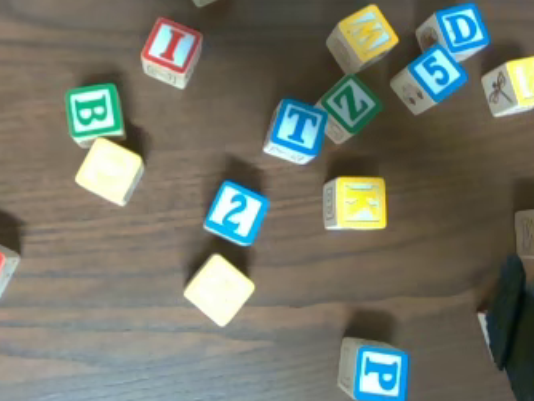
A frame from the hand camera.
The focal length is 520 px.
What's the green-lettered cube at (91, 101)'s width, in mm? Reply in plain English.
The green-lettered cube at (91, 101) measures 32mm across.
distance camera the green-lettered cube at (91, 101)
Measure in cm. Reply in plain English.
The green-lettered cube at (91, 101) is at a depth of 31cm.
